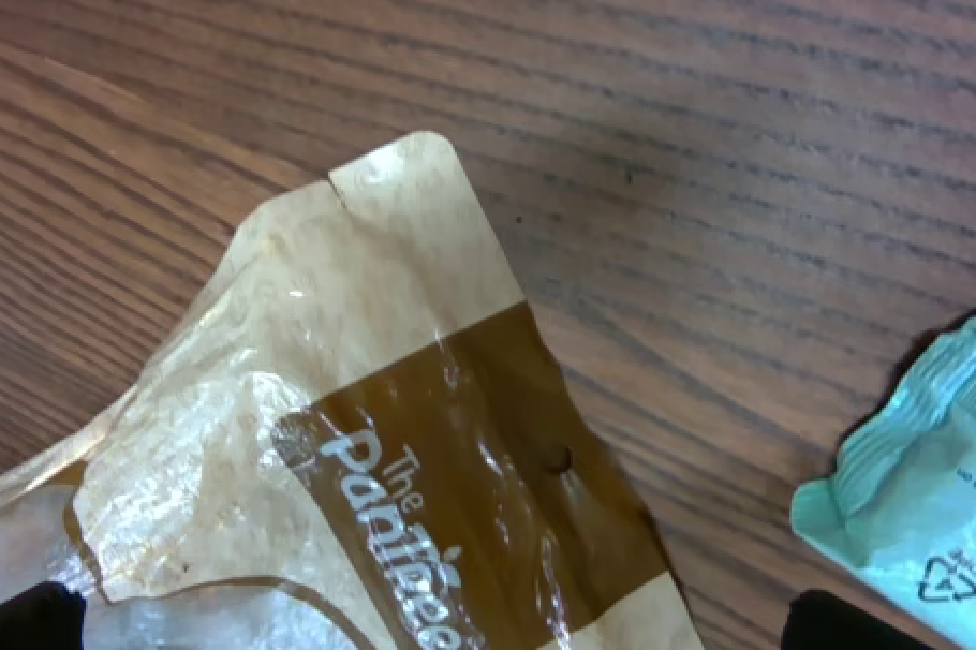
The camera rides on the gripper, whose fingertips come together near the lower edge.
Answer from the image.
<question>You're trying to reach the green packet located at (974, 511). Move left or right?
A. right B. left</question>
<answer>A.</answer>
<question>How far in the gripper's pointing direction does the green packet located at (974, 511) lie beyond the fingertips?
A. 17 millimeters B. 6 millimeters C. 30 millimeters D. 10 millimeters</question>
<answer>C.</answer>
